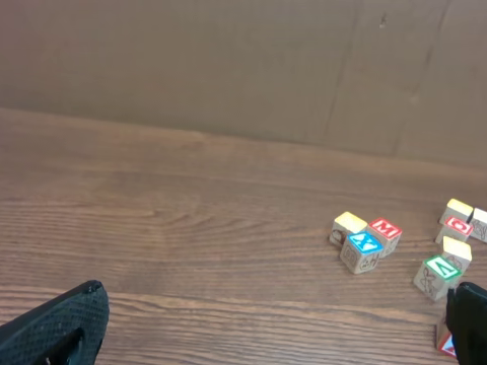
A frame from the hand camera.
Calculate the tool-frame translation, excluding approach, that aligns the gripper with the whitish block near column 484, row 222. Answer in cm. right: 27.6, down: 16.4
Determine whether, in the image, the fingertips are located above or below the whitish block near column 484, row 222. below
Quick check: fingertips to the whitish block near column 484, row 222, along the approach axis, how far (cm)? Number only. 29.5
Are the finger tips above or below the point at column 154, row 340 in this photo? above
